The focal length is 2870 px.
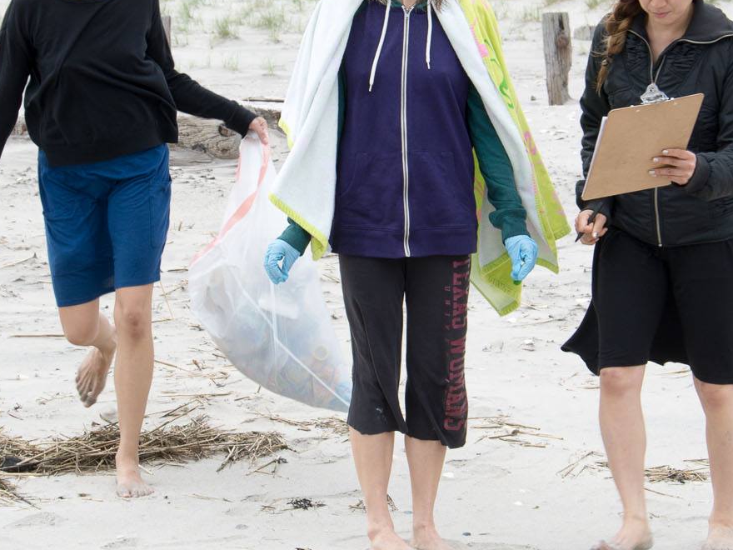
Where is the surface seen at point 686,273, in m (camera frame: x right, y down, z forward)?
(0.80, 0.00, 7.15)

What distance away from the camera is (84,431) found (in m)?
9.77

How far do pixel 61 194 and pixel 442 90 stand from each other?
1778mm

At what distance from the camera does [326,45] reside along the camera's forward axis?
7.11 m

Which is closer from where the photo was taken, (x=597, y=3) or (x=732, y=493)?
(x=732, y=493)

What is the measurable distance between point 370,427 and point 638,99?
1096mm

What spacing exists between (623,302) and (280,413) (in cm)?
319

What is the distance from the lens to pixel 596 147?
6.71m

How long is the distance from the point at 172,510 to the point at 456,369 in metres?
1.34

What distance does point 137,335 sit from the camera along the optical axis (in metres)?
8.51

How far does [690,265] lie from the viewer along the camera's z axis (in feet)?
23.4

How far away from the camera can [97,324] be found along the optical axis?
8.99 metres

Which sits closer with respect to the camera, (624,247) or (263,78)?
(624,247)

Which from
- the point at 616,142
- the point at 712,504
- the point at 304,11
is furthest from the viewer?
the point at 304,11

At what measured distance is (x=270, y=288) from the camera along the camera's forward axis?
8609 millimetres

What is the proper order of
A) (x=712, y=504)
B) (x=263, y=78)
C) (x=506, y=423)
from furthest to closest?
1. (x=263, y=78)
2. (x=506, y=423)
3. (x=712, y=504)

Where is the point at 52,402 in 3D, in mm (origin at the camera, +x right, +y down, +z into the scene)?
(-1130, 460, 10378)

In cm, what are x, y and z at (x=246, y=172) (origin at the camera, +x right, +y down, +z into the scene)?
(-37, -32, 892)

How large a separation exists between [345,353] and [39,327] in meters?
3.51

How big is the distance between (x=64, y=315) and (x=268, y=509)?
0.96 meters

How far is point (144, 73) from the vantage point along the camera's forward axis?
8447mm

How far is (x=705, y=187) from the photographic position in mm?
6834

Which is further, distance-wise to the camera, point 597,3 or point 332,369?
point 597,3
